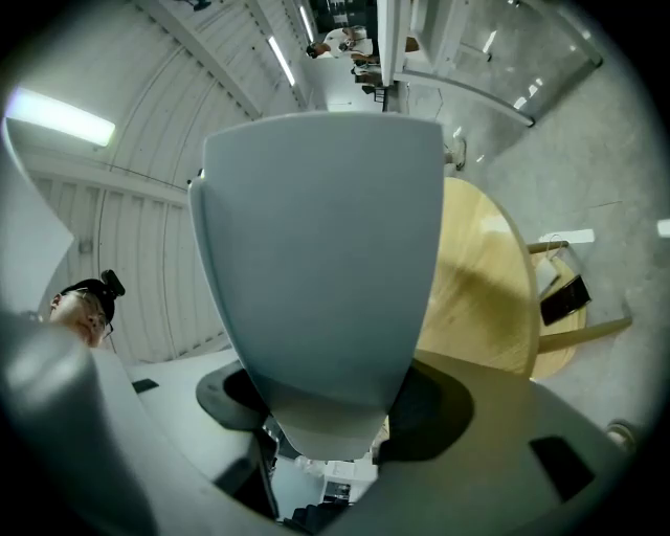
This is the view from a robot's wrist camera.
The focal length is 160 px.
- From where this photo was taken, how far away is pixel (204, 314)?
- About 1.99 m.
